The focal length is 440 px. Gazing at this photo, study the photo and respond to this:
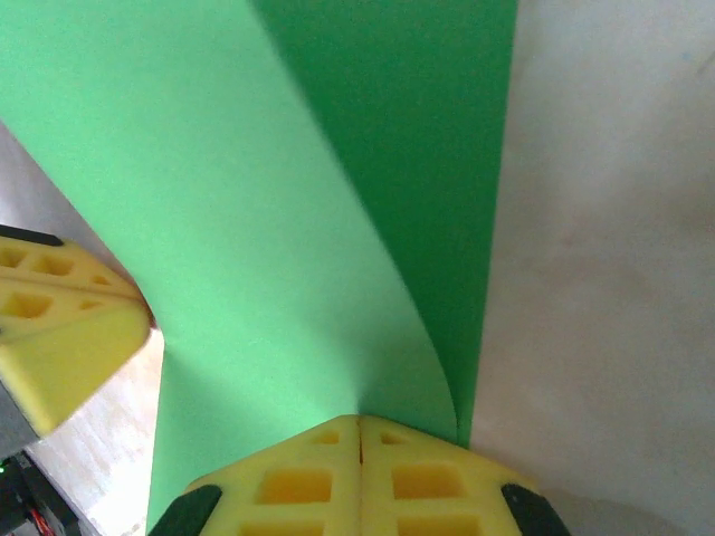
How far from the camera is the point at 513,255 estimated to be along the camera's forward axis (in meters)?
0.06

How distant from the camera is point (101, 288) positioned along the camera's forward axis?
0.13 m

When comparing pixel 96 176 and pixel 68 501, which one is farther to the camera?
pixel 68 501

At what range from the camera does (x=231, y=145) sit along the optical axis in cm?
8.6

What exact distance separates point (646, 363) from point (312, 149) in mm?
58

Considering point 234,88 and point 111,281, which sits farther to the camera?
point 111,281

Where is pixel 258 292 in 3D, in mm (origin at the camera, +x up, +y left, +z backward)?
(-4, 22, -97)

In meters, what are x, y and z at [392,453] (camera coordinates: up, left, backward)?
(-0.030, -0.006, -0.073)

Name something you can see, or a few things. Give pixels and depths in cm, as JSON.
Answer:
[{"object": "paper", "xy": [246, 223], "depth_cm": 9.2}]

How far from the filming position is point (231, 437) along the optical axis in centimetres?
12.7

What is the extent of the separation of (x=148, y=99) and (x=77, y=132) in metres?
0.04

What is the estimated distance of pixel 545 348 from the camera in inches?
2.41

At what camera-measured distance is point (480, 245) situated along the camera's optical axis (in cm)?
6.2

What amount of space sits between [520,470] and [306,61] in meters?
0.07

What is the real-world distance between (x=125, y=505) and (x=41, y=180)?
17.7 centimetres

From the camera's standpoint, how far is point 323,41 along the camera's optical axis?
0.07 meters

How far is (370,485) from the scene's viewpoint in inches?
2.53

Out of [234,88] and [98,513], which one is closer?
[234,88]
